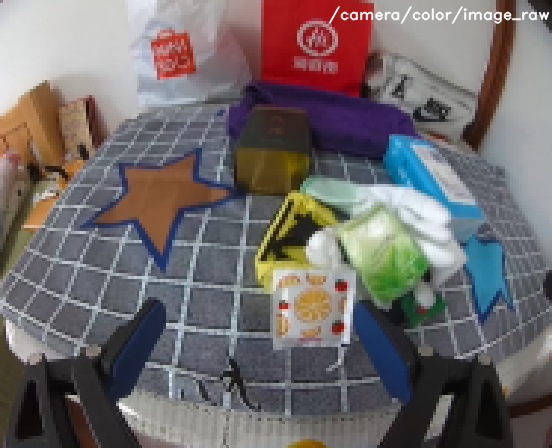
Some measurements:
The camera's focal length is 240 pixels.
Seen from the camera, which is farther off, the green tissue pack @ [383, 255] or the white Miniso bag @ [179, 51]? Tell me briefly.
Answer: Looks like the white Miniso bag.
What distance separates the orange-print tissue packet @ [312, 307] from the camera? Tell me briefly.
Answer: The camera is 0.164 m from the orange-print tissue packet @ [312, 307].
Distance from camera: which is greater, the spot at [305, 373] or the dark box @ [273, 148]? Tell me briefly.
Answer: I think the dark box @ [273, 148].
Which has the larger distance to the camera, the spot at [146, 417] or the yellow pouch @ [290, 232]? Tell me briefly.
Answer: Looks like the yellow pouch @ [290, 232].
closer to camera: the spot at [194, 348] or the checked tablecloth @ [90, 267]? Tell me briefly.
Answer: The spot at [194, 348] is nearer.
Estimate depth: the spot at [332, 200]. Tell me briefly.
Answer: About 0.235 m.
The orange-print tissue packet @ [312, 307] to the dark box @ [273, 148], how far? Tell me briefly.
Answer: Straight line: 0.152 m.
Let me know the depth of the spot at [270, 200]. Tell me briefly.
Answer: That's 0.263 m.
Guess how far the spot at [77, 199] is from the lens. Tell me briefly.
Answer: It's 0.231 m away.
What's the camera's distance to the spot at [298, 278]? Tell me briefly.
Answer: Close to 0.169 m.
